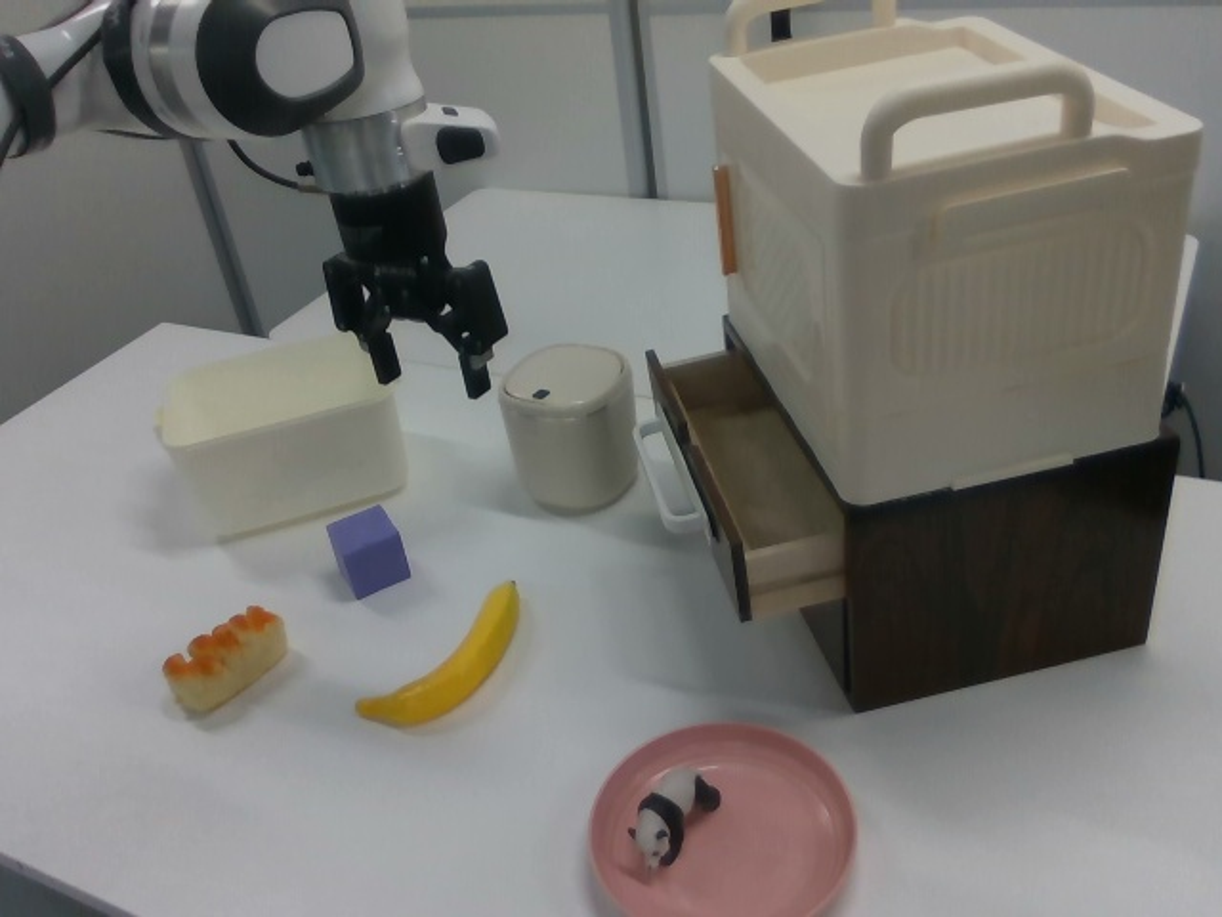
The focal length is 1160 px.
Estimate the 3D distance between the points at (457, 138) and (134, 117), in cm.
20.3
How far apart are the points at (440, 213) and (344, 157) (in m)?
0.084
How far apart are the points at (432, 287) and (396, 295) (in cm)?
3.8
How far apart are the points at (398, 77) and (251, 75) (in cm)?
12.2
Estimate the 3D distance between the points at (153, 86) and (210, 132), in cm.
4.0
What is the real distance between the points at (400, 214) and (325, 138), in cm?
6.9
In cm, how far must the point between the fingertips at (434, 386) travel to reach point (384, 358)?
4.8
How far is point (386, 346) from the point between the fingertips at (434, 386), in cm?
5.2
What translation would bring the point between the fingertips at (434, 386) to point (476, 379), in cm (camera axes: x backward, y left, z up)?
3.9, -3.7, 0.3
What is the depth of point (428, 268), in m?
0.824
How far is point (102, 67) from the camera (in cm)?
70.9
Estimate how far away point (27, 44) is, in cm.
68.1
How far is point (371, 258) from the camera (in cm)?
81.1
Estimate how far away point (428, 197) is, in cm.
81.1
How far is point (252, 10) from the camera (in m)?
0.660
